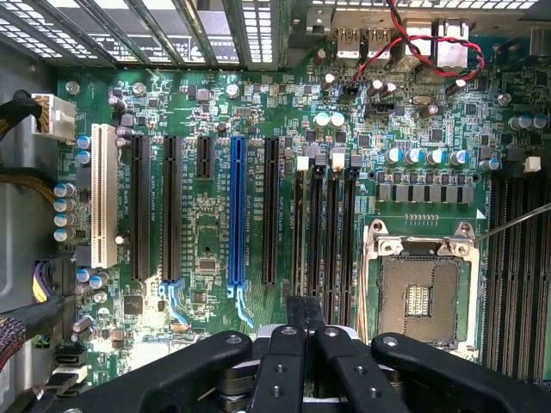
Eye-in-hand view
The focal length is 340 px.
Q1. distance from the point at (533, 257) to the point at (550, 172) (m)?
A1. 0.054 m.

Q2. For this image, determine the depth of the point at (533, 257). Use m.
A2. 0.213 m.

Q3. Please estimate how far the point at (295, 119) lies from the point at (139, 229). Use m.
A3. 0.117 m.

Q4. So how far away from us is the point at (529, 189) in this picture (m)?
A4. 0.209 m.

